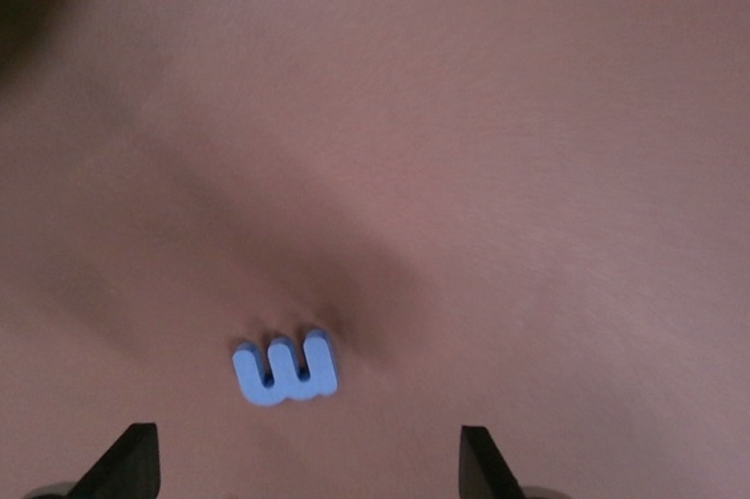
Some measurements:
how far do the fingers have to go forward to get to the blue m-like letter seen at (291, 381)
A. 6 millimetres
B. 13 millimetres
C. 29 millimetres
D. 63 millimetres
C

